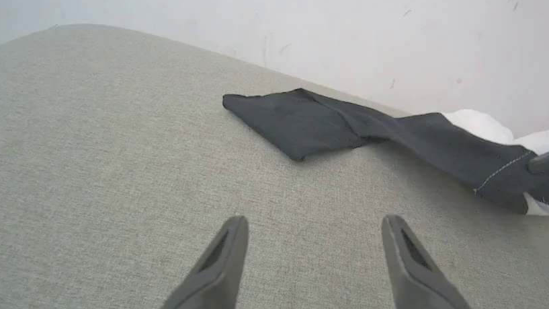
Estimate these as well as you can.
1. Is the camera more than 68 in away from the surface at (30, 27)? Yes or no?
no
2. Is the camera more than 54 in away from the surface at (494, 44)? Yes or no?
no
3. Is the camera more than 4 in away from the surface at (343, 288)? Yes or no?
yes
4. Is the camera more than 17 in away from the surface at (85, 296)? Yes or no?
no
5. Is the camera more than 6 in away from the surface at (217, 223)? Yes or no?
yes
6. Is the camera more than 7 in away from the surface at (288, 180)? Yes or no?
yes
